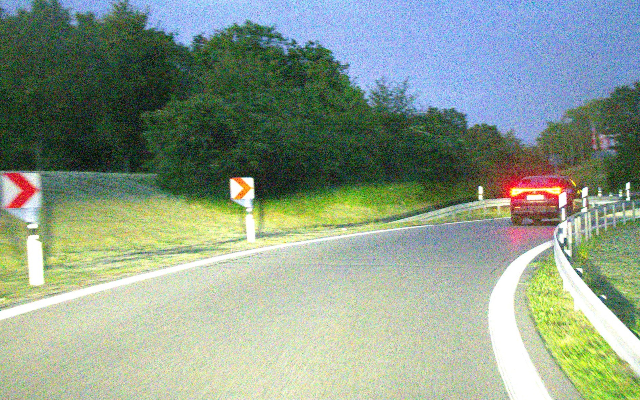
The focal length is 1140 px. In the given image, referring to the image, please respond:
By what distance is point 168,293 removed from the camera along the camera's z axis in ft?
51.9

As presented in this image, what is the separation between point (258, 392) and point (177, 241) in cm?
2088

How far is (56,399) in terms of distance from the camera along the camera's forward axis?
8.04 meters

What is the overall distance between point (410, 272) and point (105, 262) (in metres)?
6.16

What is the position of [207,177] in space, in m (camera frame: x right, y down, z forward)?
(-3.51, -0.59, 36.36)

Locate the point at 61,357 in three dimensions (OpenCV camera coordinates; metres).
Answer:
(-2.25, 1.40, 10.00)

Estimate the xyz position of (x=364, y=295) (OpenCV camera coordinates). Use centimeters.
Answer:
(65, 136, 1582)

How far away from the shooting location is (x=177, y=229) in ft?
101

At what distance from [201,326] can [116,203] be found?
64.5 feet

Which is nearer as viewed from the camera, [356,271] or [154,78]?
[356,271]

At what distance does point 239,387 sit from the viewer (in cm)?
862

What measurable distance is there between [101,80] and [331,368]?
31521 mm

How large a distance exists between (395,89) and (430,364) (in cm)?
5627

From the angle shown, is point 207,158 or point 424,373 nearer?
point 424,373

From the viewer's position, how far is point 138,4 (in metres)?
47.0

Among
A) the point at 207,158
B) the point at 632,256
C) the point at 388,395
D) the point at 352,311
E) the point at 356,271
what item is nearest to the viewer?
the point at 388,395

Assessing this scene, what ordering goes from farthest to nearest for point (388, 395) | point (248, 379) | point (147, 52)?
point (147, 52) → point (248, 379) → point (388, 395)

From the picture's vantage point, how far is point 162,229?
99.1 ft

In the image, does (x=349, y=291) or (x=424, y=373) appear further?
(x=349, y=291)

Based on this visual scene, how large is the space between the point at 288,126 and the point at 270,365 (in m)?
30.0

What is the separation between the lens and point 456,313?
1388 centimetres

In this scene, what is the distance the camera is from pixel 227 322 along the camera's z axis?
41.5ft

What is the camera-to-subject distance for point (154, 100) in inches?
1808
